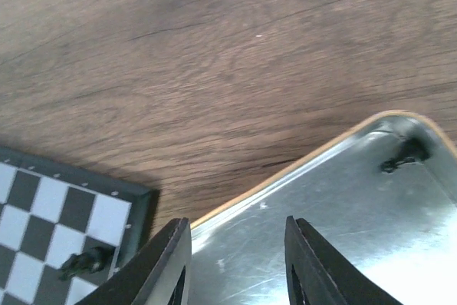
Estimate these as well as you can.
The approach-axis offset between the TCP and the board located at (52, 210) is 4.8 in.
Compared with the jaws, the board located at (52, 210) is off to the left.
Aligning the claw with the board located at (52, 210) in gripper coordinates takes 6.0 in left and 3.7 in down.
